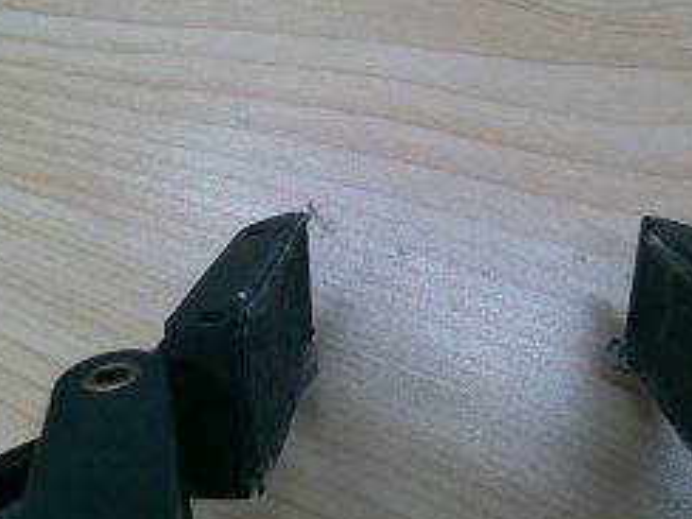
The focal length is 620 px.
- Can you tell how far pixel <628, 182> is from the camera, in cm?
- 12 cm.
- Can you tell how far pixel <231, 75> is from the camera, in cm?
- 14 cm.
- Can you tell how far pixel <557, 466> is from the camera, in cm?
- 9 cm.
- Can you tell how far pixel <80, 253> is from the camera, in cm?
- 12 cm.
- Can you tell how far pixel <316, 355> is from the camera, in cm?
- 11 cm.
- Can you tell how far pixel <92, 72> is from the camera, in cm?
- 14 cm.
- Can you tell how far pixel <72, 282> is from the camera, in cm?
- 12 cm.
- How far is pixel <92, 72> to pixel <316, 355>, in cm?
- 9 cm.
